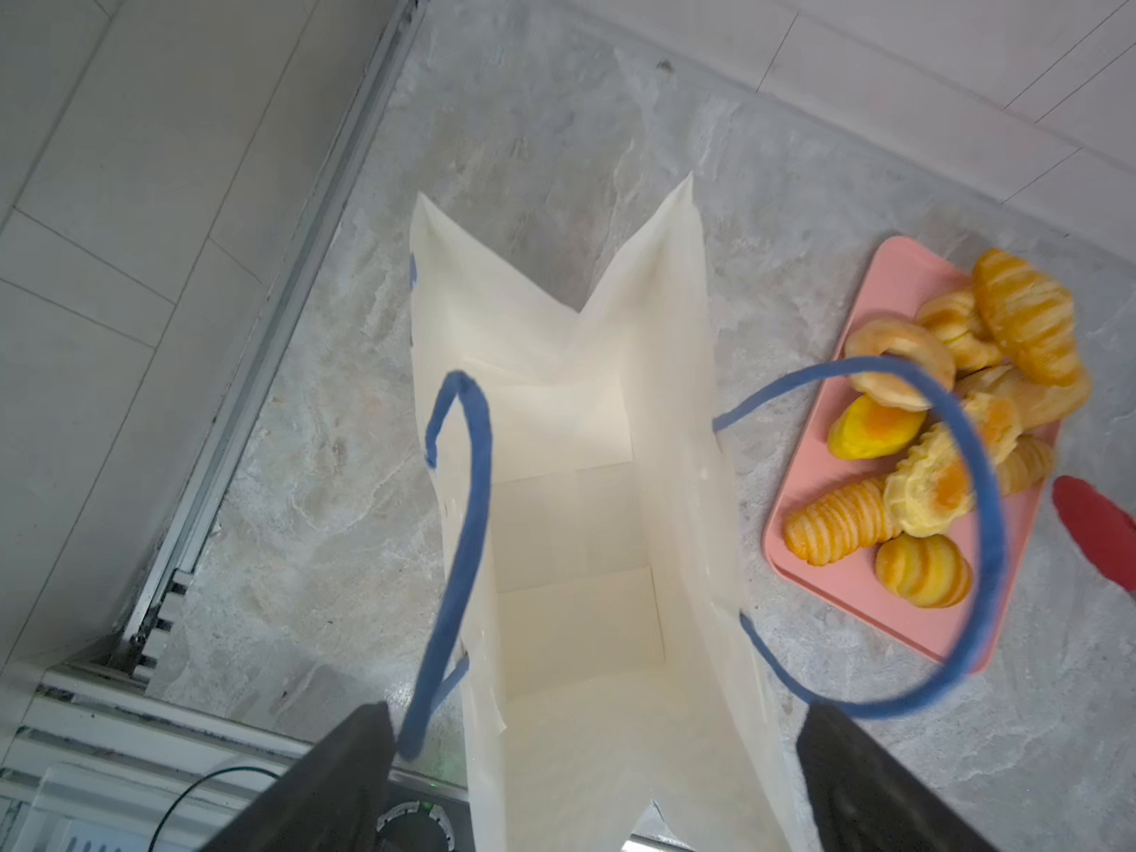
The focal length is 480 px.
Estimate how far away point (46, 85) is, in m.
0.259
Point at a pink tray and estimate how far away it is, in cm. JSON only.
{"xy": [910, 276], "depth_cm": 52.6}
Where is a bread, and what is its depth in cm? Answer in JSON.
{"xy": [843, 522], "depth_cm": 45.5}
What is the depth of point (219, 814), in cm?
37.3
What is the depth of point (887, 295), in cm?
52.1
